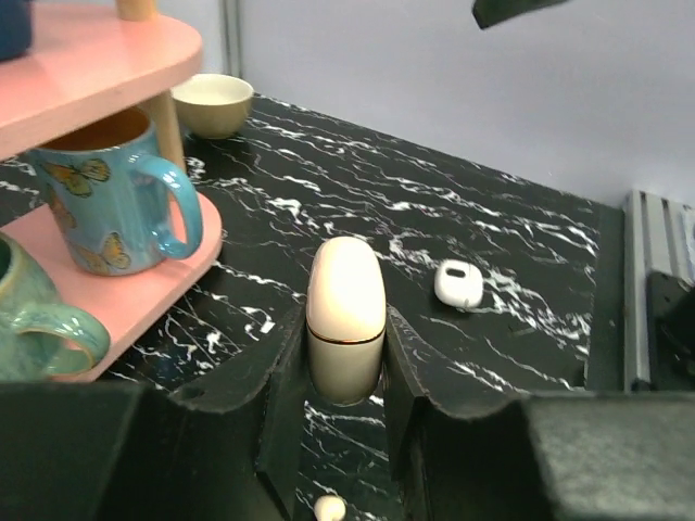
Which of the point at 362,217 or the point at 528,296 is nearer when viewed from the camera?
the point at 528,296

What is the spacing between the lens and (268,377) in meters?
0.085

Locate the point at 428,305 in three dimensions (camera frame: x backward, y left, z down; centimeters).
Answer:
(-40.5, -7.6, 3.9)

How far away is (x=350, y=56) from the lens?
0.710 metres

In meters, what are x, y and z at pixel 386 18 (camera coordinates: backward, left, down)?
(-0.652, -0.057, -0.381)

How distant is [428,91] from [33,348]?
633 mm

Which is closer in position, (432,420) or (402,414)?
(432,420)

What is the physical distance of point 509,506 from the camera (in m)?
0.039

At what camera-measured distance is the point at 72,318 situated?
22.8 centimetres

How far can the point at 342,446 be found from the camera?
0.293 meters

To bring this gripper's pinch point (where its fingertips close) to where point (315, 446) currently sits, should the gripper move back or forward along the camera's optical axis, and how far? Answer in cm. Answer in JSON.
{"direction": "forward", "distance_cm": 14.2}

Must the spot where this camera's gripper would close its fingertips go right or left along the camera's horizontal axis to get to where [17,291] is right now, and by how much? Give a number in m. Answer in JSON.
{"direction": "left", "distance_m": 0.178}

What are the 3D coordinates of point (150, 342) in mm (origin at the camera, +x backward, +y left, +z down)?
(-339, 160, 63)

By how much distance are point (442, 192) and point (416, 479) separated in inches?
20.72

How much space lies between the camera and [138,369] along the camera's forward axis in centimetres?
32.0

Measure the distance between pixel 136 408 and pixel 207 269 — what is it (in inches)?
15.44

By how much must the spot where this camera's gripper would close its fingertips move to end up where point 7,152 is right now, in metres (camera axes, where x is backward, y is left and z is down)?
(-0.044, 0.155, -0.071)

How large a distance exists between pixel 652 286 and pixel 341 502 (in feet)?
1.323

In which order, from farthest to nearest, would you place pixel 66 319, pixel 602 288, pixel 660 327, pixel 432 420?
pixel 602 288
pixel 660 327
pixel 66 319
pixel 432 420

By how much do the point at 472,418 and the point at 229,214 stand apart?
0.463m

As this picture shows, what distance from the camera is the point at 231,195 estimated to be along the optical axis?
1.652ft

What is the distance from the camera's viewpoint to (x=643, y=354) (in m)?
0.387

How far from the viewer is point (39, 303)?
234 millimetres

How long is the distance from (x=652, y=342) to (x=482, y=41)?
46.0 centimetres

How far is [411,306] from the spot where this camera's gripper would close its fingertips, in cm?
26.0

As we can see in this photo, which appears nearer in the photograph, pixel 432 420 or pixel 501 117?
pixel 432 420

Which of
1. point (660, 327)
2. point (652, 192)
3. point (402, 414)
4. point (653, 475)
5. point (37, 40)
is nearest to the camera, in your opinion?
point (653, 475)
